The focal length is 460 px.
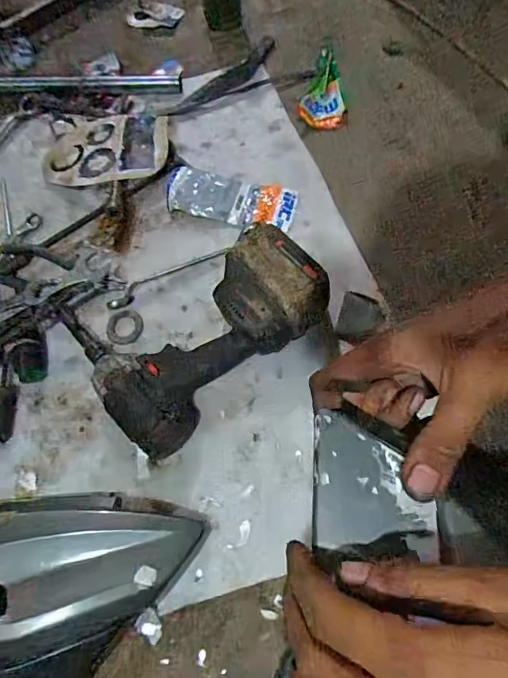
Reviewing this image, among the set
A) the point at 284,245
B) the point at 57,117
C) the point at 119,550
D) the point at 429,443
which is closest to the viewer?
the point at 429,443

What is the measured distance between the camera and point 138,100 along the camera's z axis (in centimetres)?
74.0

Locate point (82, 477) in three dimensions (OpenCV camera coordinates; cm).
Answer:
(-18.2, 14.7, 48.5)

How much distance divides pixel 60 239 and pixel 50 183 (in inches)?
4.22

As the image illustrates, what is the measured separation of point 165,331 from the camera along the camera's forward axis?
1.825ft

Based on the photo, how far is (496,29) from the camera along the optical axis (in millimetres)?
768

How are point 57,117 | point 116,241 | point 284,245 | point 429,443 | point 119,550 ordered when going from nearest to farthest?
point 429,443
point 119,550
point 284,245
point 116,241
point 57,117

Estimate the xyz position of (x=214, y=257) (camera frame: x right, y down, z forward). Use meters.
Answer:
(-0.051, -0.104, 0.582)

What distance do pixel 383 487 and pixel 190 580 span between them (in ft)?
0.867

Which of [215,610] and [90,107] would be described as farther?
[90,107]

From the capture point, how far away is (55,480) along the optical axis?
483 millimetres

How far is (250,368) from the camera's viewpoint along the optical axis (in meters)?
0.515

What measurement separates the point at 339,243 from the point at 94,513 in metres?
0.424

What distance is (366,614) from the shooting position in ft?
0.594

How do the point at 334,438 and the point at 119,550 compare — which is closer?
the point at 334,438

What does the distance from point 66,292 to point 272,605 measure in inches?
16.22

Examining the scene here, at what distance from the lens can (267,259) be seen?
487mm

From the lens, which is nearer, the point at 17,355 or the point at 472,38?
the point at 17,355

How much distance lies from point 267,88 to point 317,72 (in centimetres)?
8.2

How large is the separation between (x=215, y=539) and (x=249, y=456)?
85mm

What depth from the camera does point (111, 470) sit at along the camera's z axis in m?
0.489

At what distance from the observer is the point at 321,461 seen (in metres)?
0.256

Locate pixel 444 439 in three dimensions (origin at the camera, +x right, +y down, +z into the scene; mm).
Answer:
(99, 52, 238)
